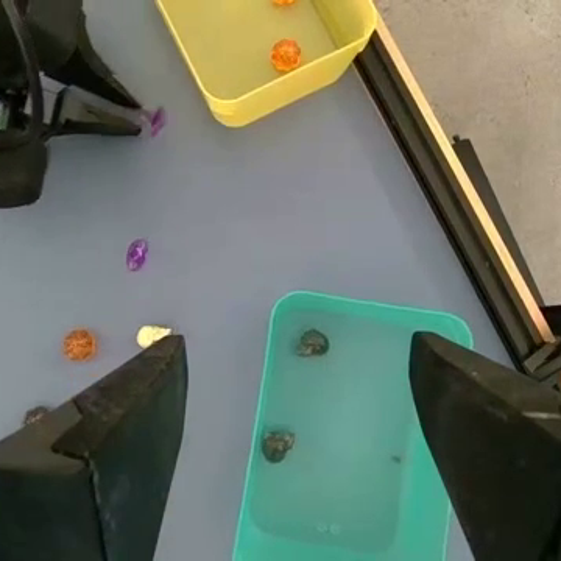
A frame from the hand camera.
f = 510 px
In the direction the gripper is pointing, how far off is the teal rectangular tray seen at x=346, y=504? 0.191 meters
how far is the teal rectangular tray seen at x=346, y=504 off the gripper centerline, left or right? right 0.061 meters
The yellow tray seen at x=228, y=31 sideways from the fingers: how far? left 0.027 meters
